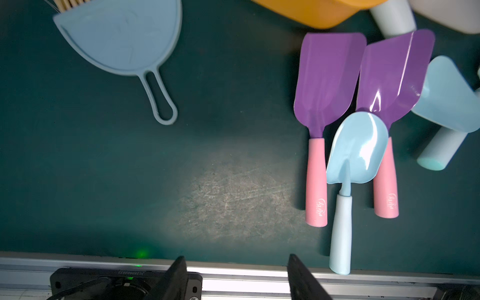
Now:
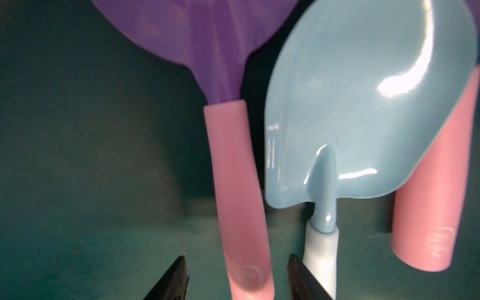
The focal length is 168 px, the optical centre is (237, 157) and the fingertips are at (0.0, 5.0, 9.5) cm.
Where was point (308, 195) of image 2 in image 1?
[339, 179]
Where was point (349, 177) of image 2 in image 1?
[354, 173]
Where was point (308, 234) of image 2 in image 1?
[337, 199]
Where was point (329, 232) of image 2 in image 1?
[347, 196]
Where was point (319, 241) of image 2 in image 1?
[343, 200]
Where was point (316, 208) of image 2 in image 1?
[342, 185]
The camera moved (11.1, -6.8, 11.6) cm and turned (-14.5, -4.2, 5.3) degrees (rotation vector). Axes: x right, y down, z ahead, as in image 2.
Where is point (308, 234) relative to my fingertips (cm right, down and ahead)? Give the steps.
In image 1: (337, 199)
Lens distortion: small
With the camera's turn undone = (337, 199) rotated by (14.5, 4.2, -5.3) degrees = (353, 147)
Disparity in y = 147 - 234 = -87 px
Pixels from centre = 147 - 157 = -10 px
Depth = (focal length × move down - pixels from centre × move ahead) / disparity = (168 × (-6.8) - (-10) × 11.6) / (-87) = (-1142.4 - (-116)) / (-87) = -1026.4 / (-87) = 11.8 cm
Right of the camera ≈ 4.9 cm
Down from the camera ≈ 5.0 cm
From the fingertips = (right, down, depth) - fingertips = (4.9, 5.0, 11.8) - (0.0, 5.0, 9.5) = (4.9, 0.0, 2.3) cm
Between the fingers? no
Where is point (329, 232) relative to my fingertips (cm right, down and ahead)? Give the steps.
In image 1: (347, 196)
Lens distortion: small
With the camera's turn undone = (347, 196) rotated by (14.5, 4.2, -5.3) degrees = (364, 143)
Disparity in y = 143 - 232 = -89 px
Pixels from centre = 143 - 157 = -14 px
Depth = (focal length × move down - pixels from centre × move ahead) / disparity = (168 × (-6.8) - (-14) × 11.6) / (-89) = (-1142.4 - (-162.4)) / (-89) = -980 / (-89) = 11.0 cm
Right of the camera ≈ 6.0 cm
Down from the camera ≈ 4.6 cm
From the fingertips = (right, down, depth) - fingertips = (6.0, 4.6, 11.0) - (0.0, 5.0, 9.5) = (6.0, -0.4, 1.5) cm
Between the fingers? no
